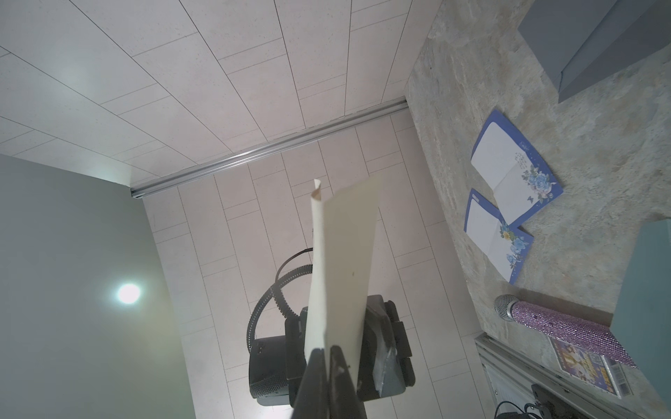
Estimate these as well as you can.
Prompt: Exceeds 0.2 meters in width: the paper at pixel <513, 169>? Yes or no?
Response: No

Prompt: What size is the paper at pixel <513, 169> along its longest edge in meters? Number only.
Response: 0.167

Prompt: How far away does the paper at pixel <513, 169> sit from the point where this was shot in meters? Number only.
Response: 0.412

